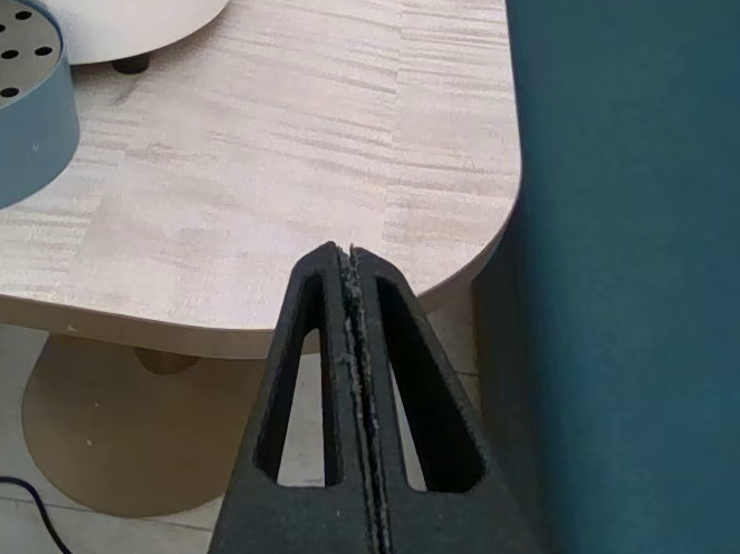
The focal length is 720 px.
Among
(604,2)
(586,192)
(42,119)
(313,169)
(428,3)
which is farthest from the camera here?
(604,2)

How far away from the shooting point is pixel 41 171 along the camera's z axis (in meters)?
0.317

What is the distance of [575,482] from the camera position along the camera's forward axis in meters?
0.652

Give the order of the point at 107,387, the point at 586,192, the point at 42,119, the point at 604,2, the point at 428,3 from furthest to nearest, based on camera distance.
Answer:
the point at 604,2 → the point at 107,387 → the point at 586,192 → the point at 428,3 → the point at 42,119

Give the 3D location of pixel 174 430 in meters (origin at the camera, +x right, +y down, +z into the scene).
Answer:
(-0.282, 0.222, 1.006)

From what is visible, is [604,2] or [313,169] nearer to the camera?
[313,169]

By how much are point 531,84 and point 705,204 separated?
0.279 meters

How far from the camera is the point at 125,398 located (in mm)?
1025

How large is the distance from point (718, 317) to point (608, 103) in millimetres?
367

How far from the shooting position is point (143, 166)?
1.128 ft

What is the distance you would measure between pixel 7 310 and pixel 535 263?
0.629 meters

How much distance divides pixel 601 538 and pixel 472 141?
0.381m

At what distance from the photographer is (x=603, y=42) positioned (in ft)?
3.718

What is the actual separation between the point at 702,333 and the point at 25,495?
842mm

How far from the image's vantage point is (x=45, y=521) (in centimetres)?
89.4

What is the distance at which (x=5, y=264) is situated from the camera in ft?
0.949

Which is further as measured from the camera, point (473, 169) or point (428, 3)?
point (428, 3)

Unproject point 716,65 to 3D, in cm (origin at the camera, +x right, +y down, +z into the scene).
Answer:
(49.8, -30.8, 112.9)

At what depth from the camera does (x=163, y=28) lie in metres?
0.382

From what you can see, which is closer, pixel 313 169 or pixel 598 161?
pixel 313 169

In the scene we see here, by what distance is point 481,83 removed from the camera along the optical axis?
0.440 m

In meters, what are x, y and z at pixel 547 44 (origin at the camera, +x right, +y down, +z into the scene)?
(0.255, -0.341, 1.108)

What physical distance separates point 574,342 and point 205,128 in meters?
0.483
